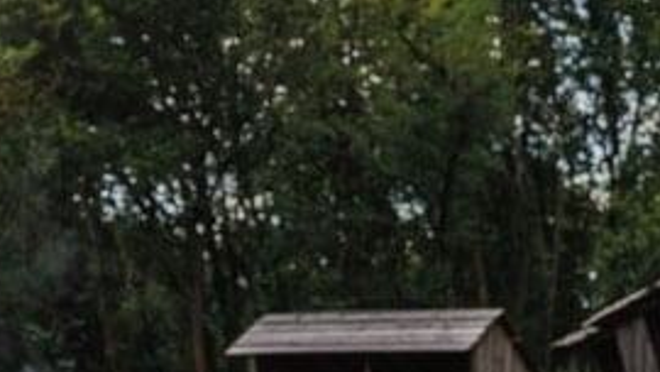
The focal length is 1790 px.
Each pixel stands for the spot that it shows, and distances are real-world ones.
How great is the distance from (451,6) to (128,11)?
7.61 meters

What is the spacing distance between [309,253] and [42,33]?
28.3ft

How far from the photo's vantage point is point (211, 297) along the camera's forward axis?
1831 inches

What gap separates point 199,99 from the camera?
42.6 m

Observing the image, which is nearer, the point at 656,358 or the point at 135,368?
the point at 656,358

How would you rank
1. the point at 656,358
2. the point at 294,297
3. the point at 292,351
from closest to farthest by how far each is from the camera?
1. the point at 656,358
2. the point at 292,351
3. the point at 294,297

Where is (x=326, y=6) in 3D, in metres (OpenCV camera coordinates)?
(-0.09, -4.25, 42.35)

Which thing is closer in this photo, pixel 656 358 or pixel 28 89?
pixel 656 358

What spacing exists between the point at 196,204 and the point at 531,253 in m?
9.78

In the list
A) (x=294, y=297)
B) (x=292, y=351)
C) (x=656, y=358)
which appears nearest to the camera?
(x=656, y=358)

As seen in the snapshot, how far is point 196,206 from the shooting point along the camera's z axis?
43.4m

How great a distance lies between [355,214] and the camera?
1744 inches

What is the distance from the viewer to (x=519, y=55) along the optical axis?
4456 cm

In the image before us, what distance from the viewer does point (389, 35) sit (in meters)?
42.5

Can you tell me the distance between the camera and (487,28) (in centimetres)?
4231

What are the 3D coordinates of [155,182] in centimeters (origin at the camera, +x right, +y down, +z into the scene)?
(-419, -9, 4301)

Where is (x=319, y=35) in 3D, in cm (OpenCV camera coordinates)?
(-26, -353, 4197)

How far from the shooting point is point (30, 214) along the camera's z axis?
136 feet

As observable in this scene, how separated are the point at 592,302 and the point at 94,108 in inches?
522

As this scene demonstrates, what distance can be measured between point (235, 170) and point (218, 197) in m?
0.88

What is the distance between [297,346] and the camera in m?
36.2

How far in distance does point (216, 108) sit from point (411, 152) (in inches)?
188
